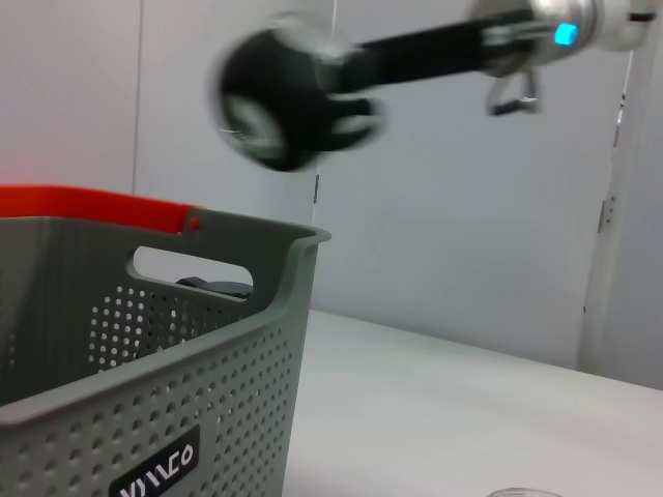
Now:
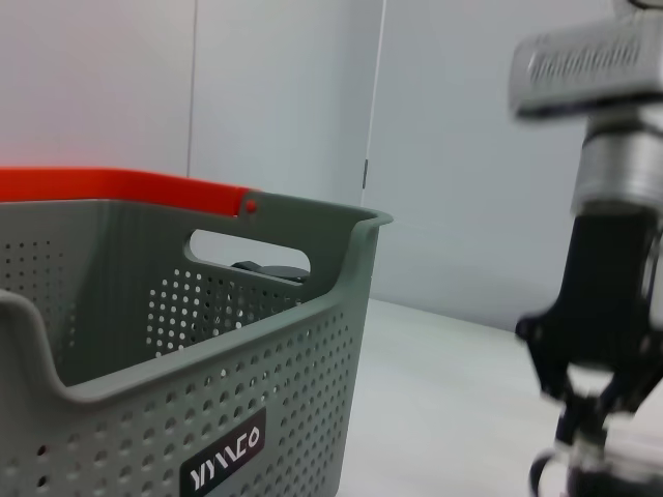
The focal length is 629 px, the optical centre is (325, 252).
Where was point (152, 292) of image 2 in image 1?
[95, 309]
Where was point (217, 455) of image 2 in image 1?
[147, 473]
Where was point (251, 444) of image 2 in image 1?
[184, 462]
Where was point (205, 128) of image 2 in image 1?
[151, 145]
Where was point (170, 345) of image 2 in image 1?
[113, 362]
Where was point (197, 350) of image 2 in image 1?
[125, 370]
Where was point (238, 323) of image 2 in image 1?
[182, 339]
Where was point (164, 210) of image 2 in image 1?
[106, 227]
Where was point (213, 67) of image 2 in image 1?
[159, 84]
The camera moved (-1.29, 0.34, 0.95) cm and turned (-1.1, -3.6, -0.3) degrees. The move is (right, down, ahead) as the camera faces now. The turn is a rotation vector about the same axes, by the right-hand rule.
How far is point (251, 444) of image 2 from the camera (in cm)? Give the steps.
Match in image 1: (184, 462)
Lens distortion: small
Corrected for the turn = (184, 462) rotated by (1.1, 3.6, 0.3) degrees = (225, 446)
Disparity in x = 225 - 251 = -26 px
Pixels from centre = 225 - 325 = -100 px
Depth = (focal length * move right - pixels from centre * move ahead) / disparity = (629 * (-1.29) - (-100) * 0.95) / (-26) = (-811.41 - (-95)) / (-26) = -716.41 / (-26) = 27.6 cm
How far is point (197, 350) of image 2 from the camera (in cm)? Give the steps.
Match in image 1: (125, 370)
Lens distortion: small
Corrected for the turn = (125, 370) rotated by (1.1, 3.6, 0.3) degrees = (168, 355)
Disparity in x = 168 - 197 = -29 px
Pixels from centre = 168 - 325 = -157 px
Depth = (focal length * move right - pixels from centre * move ahead) / disparity = (629 * (-1.29) - (-157) * 0.95) / (-29) = (-811.41 - (-149.15)) / (-29) = -662.26 / (-29) = 22.8 cm
